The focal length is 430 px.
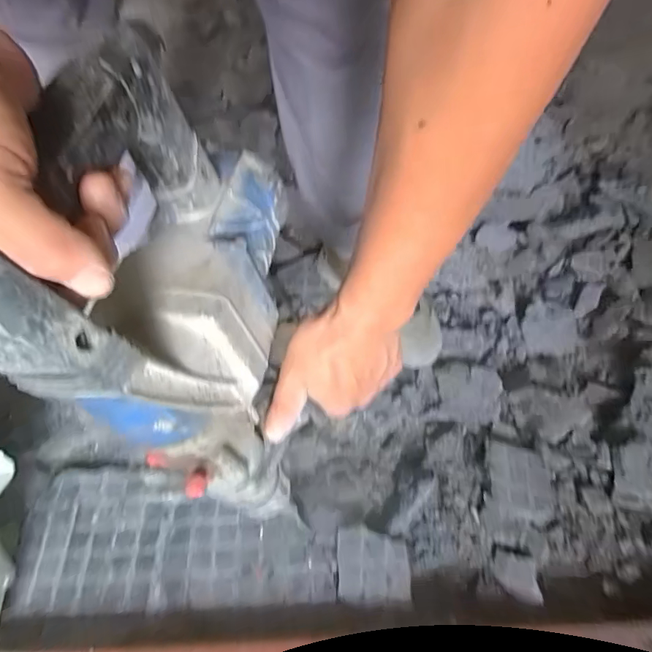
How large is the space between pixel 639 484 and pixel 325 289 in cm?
50.4

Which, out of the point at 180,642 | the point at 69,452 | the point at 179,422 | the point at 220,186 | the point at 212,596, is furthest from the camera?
the point at 69,452

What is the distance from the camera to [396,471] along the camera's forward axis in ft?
1.866

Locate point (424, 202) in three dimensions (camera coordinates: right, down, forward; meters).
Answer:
(0.050, -0.063, 0.221)

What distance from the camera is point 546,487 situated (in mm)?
529

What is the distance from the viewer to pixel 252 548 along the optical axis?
1.692ft

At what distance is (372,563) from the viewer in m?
0.499

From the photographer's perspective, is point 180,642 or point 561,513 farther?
point 561,513

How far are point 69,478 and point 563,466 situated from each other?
0.639m

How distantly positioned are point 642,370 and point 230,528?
580 millimetres

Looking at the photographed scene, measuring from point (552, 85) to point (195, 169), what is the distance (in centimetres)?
21.3

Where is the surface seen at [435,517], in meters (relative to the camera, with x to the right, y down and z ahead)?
(0.135, 0.236, 0.534)

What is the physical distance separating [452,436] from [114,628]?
1.466ft

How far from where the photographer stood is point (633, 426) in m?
0.568

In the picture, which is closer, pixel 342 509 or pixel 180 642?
pixel 180 642

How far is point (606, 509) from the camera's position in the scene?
53.9 cm

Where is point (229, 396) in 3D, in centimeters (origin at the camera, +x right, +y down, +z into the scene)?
(-6.5, 4.7, 29.1)

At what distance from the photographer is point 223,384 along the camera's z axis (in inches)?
11.14

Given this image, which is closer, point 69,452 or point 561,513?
point 561,513

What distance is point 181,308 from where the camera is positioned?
256 mm

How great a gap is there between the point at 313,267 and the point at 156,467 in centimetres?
49.6

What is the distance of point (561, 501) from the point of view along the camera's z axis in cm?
54.4

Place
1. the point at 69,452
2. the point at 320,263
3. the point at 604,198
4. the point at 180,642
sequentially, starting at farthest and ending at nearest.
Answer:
the point at 604,198 → the point at 320,263 → the point at 69,452 → the point at 180,642
